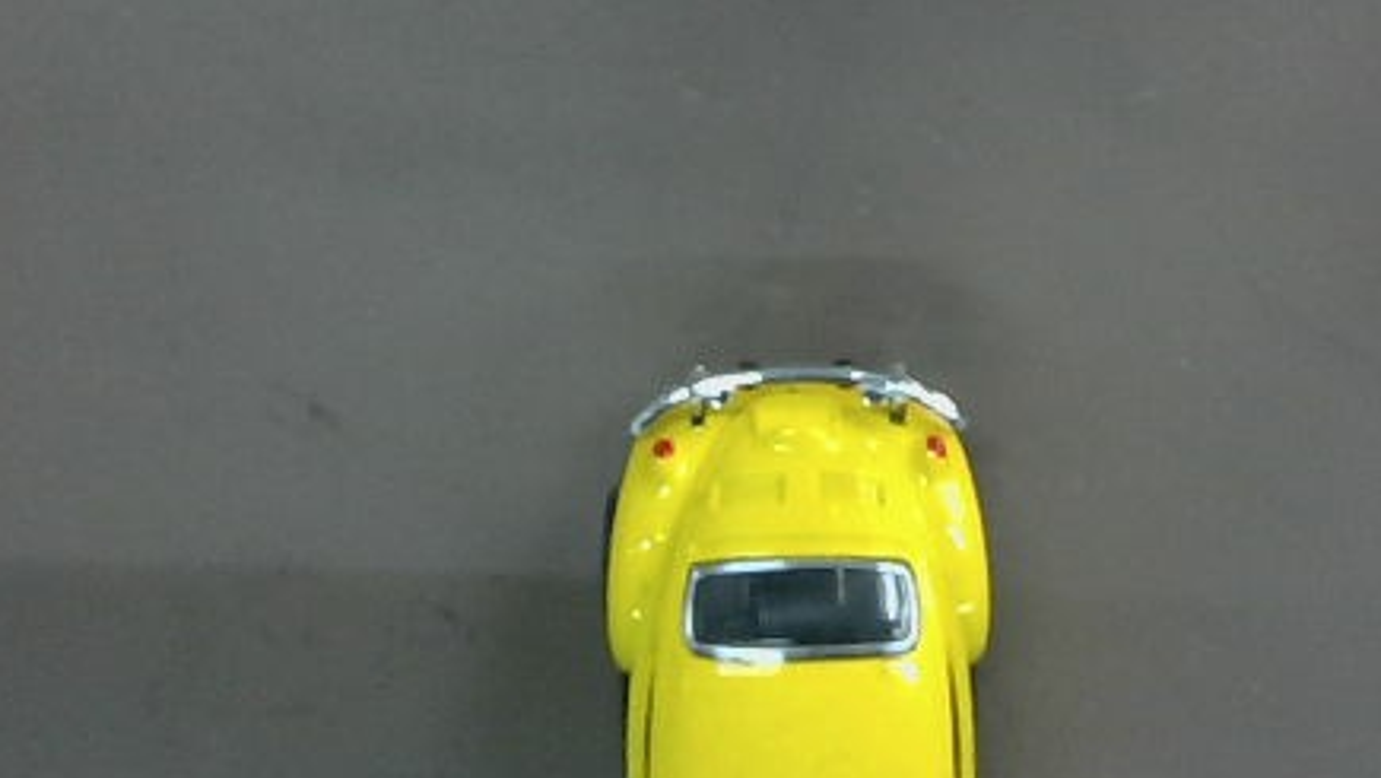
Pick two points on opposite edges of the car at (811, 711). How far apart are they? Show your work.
True size: about 4.1 cm
Edges: (627, 711), (973, 711)
Apparent size = 973 - 627 = 346 px
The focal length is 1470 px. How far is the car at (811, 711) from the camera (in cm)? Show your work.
Depth = focal length * true size / apparent size = 1470 * 4.1 / 346 = 17.4 cm
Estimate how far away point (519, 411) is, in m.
0.192
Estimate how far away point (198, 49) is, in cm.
18.4
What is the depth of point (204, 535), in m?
0.192
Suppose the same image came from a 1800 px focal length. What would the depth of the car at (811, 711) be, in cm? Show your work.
Depth = focal length * true size / apparent size = 1800 * 4.1 / 346 = 21.3 cm
